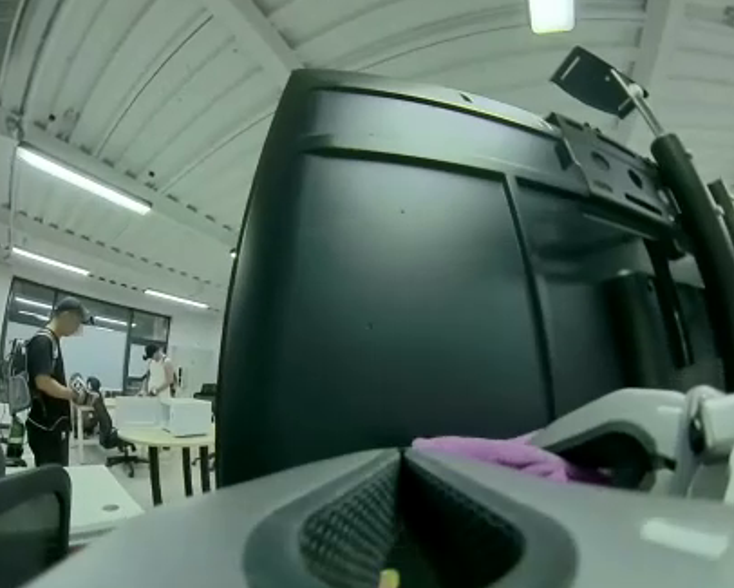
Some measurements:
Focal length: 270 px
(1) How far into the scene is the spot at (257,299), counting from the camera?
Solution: 22.0cm
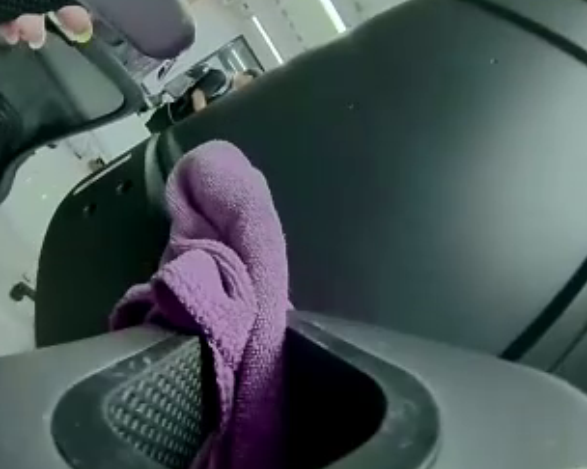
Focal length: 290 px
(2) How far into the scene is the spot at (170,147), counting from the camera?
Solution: 21.6cm
